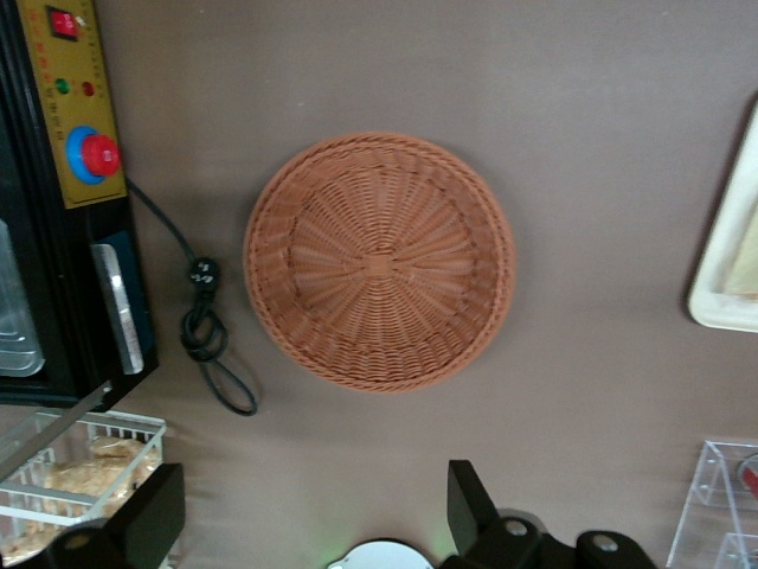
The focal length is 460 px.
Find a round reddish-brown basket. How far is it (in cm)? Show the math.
Pixel: (380, 261)
Edges: (244, 261), (514, 261)
Size in pixels = 514 − 244 = 270 px
Real size ≈ 29.2 cm
Distance from the camera = focal length × real size / size in pixels = 460 × 29.2 / 270 = 49.7 cm
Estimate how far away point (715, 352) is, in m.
0.543
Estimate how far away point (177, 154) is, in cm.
53.4
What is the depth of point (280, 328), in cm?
53.6
